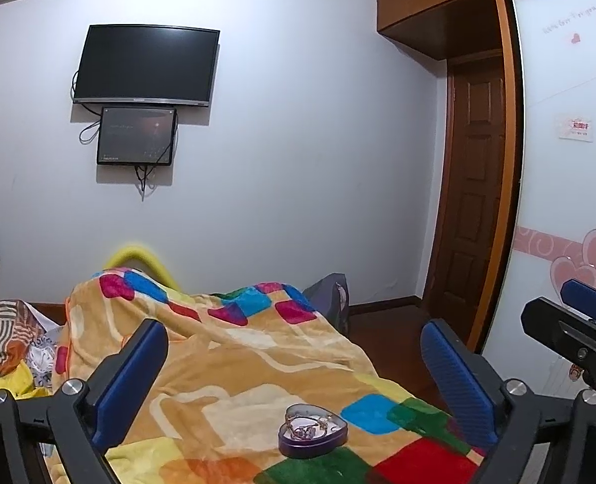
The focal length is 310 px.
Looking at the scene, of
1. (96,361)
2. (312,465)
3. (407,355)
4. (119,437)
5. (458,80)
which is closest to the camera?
(119,437)

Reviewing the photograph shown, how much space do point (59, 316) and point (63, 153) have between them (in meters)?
0.90

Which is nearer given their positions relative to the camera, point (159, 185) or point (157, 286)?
point (157, 286)

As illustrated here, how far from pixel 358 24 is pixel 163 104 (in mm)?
1401

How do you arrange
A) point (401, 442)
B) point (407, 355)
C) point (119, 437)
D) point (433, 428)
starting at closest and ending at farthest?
point (119, 437) < point (401, 442) < point (433, 428) < point (407, 355)

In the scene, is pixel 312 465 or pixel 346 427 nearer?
pixel 312 465

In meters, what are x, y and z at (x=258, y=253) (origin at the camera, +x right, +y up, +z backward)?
(-0.231, -0.067, -1.782)

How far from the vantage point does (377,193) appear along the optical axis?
2045 millimetres

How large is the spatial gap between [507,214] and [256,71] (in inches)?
57.54

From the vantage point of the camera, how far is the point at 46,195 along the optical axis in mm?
1195

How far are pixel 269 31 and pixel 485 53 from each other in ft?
5.00

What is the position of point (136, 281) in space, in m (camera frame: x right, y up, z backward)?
(-0.475, -0.118, -0.818)

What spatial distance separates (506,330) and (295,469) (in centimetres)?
119.5

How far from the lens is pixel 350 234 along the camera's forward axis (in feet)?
6.65

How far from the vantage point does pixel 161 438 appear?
31.7 cm

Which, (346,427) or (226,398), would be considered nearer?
(346,427)

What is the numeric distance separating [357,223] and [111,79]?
1713 millimetres

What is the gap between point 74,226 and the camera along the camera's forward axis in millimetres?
1303

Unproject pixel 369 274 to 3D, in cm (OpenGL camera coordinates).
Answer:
(52.1, -23.7, -218.7)

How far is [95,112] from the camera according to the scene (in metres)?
1.22

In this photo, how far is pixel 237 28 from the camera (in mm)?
1407

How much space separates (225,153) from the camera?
1569 millimetres

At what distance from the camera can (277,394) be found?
1.650 ft
